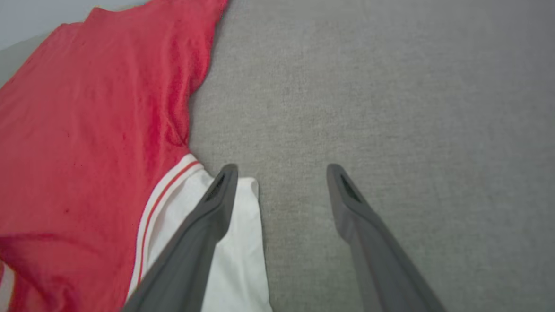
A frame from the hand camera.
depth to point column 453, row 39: 19.5 centimetres
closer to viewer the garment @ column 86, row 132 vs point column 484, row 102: point column 484, row 102
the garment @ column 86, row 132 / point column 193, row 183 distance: 14.9 centimetres
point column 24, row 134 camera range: 25.1 centimetres
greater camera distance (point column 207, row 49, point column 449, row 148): point column 207, row 49
